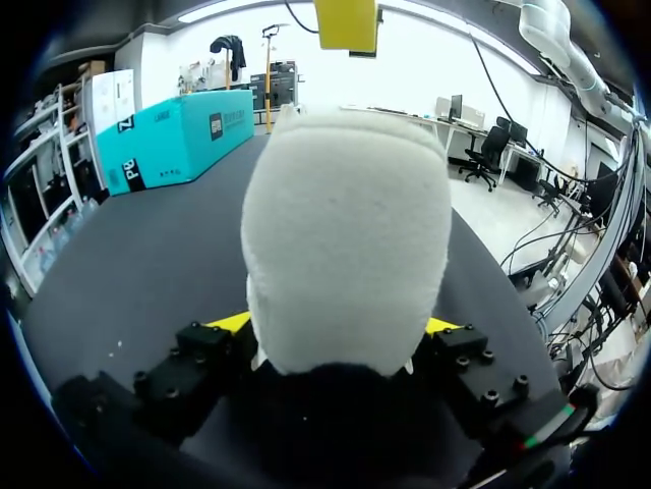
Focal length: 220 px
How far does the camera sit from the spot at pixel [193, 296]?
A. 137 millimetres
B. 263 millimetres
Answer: A
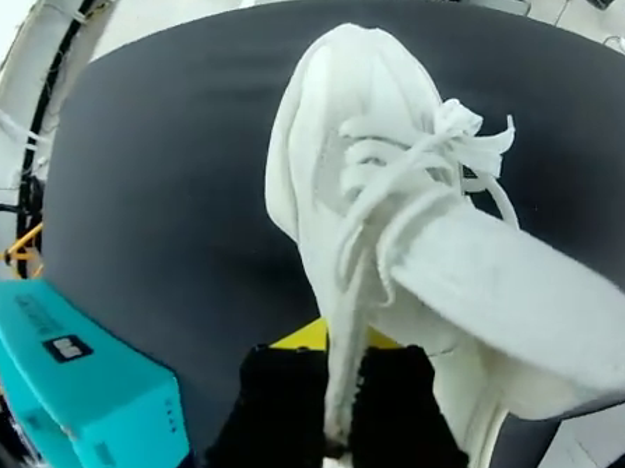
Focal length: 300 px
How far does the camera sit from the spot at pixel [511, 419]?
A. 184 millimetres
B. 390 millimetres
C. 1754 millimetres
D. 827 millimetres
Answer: A
